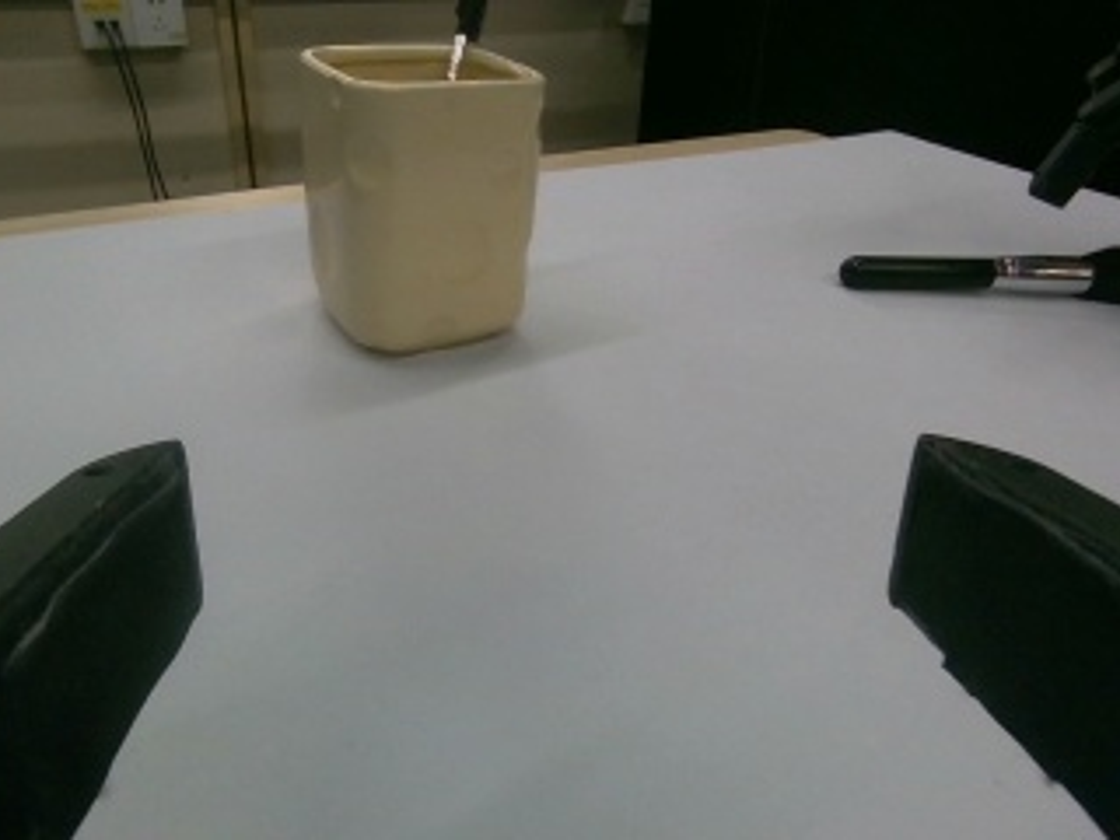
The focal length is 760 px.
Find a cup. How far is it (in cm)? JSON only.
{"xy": [421, 141], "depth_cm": 27.0}
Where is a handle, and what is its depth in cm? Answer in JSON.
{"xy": [869, 271], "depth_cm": 39.8}
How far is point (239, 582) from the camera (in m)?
0.218
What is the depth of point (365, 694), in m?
0.190
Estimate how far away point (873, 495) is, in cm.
26.2
